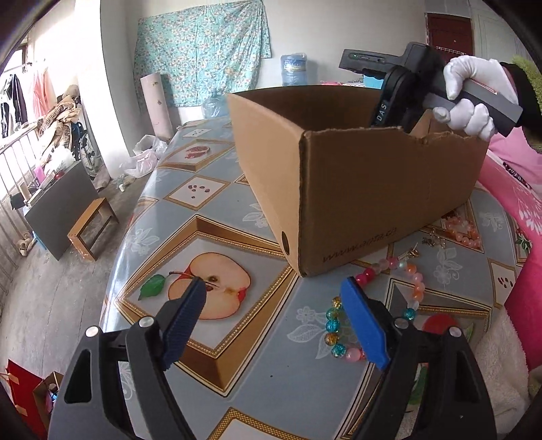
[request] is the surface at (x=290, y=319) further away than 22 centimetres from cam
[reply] No
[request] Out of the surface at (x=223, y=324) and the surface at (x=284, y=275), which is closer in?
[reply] The surface at (x=223, y=324)
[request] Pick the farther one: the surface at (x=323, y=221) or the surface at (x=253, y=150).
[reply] The surface at (x=253, y=150)
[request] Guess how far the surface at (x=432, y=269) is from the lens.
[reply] Roughly 14.7 centimetres
